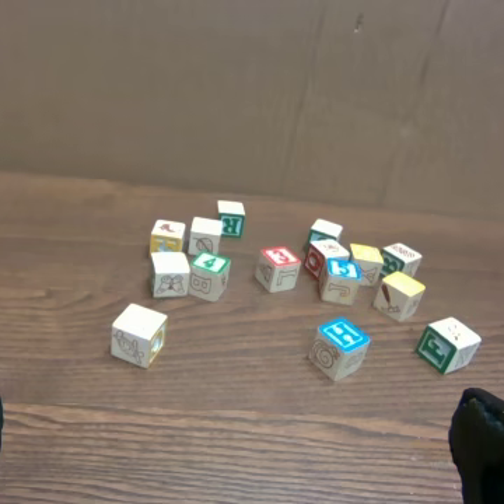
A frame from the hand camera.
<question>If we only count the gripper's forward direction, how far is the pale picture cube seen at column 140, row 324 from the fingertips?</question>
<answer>0.20 m</answer>
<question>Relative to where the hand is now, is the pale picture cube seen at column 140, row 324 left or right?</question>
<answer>left</answer>
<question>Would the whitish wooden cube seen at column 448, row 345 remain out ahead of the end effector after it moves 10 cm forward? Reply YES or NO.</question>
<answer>YES</answer>
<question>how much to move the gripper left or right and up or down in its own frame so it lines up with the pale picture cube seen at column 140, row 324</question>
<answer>left 0.05 m and down 0.12 m</answer>
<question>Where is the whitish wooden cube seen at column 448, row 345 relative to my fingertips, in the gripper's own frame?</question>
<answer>right 0.19 m, down 0.15 m and forward 0.22 m</answer>
